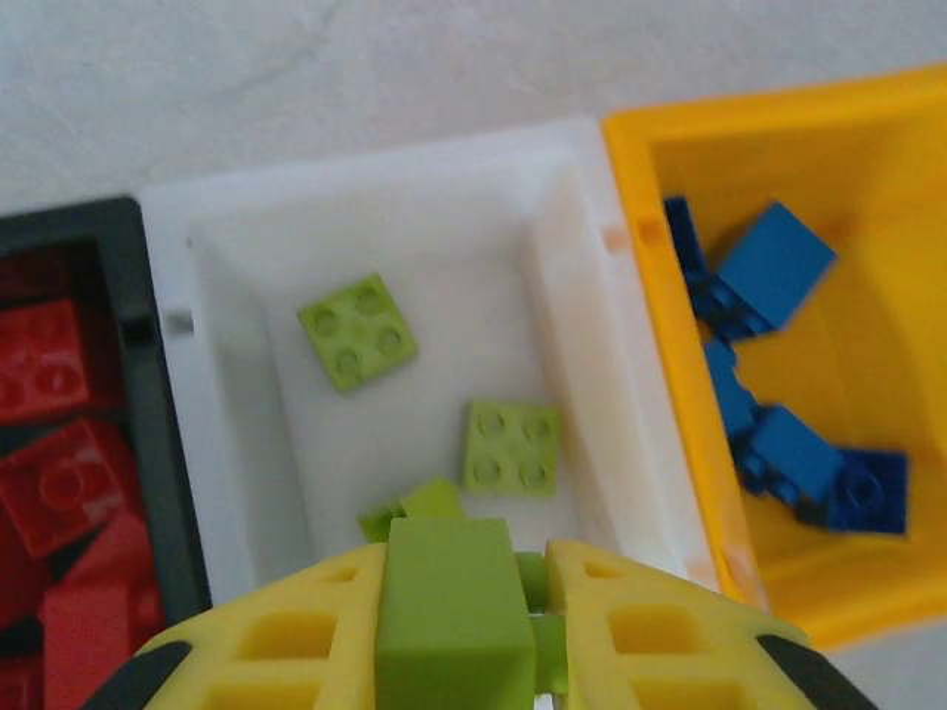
Checking the white bin at pixel [385, 170] against the orange-yellow bin at pixel [770, 111], the one nearer my gripper is the white bin.
The fingertips will meet the black bin at pixel [89, 222] after a gripper-frame move of 9 centimetres to the left, 4 centimetres up and 7 centimetres forward.
The held brick at pixel [452, 636] lies roughly 3 centimetres from the fingertips.
